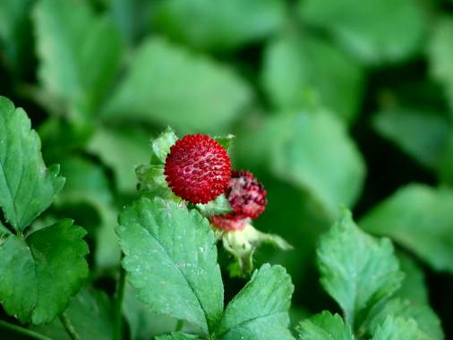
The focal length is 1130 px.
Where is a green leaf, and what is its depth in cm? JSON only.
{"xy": [178, 90], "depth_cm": 28.0}
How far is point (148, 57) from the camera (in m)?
0.278
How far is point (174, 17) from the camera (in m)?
0.297
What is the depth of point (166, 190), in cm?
18.3
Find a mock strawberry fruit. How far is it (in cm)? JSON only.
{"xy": [198, 168], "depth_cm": 17.8}
